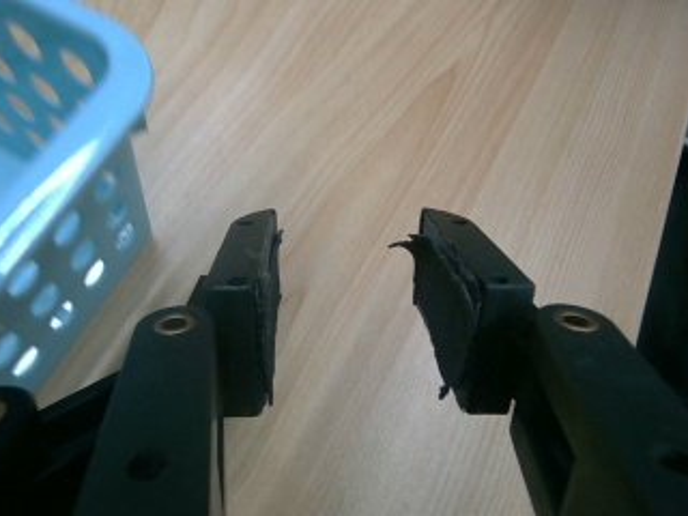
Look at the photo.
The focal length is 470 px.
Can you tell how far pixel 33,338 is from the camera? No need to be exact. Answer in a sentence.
Looking through the camera, pixel 33,338 is about 12 centimeters away.
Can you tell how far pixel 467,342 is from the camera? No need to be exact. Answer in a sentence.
Looking through the camera, pixel 467,342 is about 8 centimeters away.
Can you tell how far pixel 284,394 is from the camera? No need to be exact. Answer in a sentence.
Looking through the camera, pixel 284,394 is about 16 centimeters away.
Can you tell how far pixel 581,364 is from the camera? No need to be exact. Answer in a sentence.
Looking through the camera, pixel 581,364 is about 7 centimeters away.
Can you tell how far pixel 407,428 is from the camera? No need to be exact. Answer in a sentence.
Looking through the camera, pixel 407,428 is about 16 centimeters away.
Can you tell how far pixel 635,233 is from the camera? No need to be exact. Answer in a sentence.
Looking through the camera, pixel 635,233 is about 22 centimeters away.
